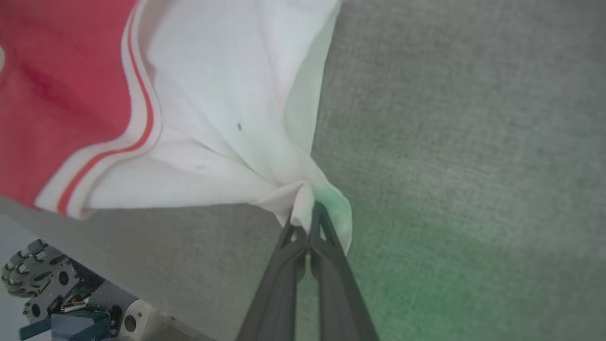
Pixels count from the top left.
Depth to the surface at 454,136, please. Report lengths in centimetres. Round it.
9 centimetres
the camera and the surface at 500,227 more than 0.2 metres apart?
no
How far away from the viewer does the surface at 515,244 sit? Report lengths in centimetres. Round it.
8 centimetres
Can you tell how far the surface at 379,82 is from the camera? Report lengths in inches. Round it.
4 inches
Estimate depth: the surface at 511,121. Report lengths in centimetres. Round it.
8 centimetres
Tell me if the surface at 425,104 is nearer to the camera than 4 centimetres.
no
